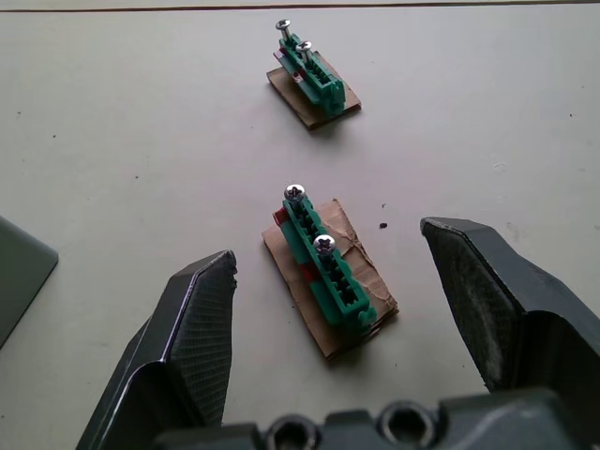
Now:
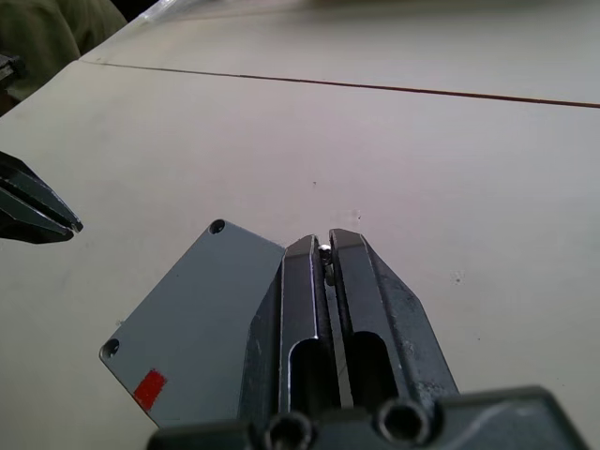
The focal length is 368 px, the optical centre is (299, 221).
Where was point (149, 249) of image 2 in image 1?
out of view
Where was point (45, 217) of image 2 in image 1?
out of view
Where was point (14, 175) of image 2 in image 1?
out of view
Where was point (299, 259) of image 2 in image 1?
on the gripper
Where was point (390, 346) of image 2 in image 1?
on the gripper
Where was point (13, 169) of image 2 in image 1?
out of view
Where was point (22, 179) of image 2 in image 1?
out of view
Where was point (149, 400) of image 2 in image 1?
out of view
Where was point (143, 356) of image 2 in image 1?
out of view
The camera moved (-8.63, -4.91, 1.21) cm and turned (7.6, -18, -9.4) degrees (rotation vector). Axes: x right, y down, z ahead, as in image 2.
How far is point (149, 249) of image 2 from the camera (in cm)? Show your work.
Same point in image 1: out of view, so can't triangulate
Depth ≈ 23.6 cm
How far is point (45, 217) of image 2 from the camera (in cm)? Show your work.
Same point in image 1: out of view, so can't triangulate
Depth ≈ 15.5 cm
